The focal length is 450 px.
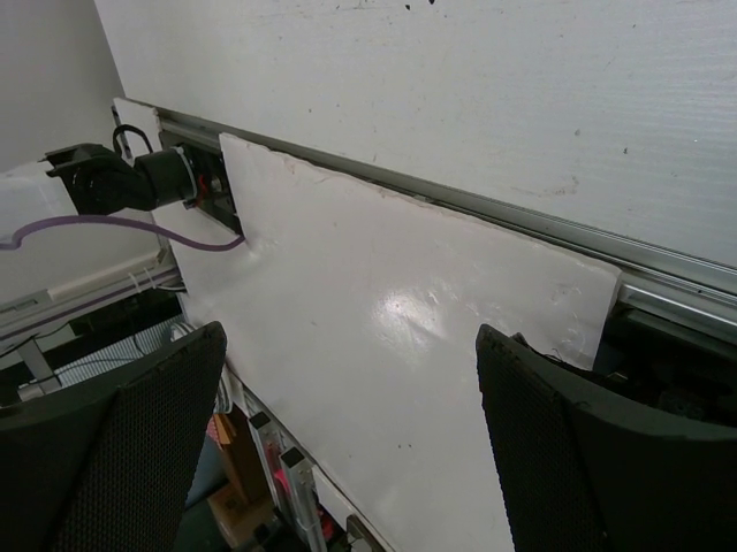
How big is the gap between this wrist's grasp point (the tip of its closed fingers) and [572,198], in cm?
12.6

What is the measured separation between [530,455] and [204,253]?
0.66 meters

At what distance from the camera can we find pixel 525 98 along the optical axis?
7.95 inches

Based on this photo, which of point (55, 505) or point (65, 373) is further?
point (65, 373)

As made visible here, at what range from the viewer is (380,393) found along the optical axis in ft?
1.39

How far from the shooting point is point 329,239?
37.8cm

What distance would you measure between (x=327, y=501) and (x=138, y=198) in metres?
0.53

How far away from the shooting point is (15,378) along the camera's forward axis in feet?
2.82

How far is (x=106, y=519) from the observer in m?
0.08

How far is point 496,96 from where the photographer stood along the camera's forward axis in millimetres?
212

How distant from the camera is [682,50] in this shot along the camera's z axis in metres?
0.15

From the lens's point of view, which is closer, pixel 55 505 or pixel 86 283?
pixel 55 505

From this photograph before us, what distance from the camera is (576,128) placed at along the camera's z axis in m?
0.19

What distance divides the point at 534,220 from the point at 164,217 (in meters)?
0.73

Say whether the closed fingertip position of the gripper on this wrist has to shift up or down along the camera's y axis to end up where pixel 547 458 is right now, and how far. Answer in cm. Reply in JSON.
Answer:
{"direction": "down", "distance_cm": 1.9}

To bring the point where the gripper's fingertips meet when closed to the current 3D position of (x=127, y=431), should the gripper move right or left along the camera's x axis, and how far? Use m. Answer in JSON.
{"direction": "left", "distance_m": 0.042}

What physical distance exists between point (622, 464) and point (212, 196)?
544mm

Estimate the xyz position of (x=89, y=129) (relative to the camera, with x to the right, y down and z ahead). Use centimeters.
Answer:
(-46.9, -25.8, 74.8)

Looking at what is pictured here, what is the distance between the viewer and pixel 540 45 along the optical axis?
0.615ft

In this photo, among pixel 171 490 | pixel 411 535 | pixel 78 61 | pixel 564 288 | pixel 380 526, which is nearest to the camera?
pixel 171 490

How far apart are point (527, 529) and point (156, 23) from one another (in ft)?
1.91

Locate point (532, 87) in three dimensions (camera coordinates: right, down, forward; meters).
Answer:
(0.072, -0.086, 0.198)

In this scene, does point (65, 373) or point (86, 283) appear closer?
point (86, 283)

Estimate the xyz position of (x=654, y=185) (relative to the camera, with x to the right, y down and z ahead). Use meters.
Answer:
(0.113, -0.038, 0.176)

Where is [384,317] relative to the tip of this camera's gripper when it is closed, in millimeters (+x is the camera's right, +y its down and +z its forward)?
(18, 12, 213)

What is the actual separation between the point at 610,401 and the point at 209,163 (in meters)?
0.51

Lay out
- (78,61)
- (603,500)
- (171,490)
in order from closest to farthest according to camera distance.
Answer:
(603,500) < (171,490) < (78,61)
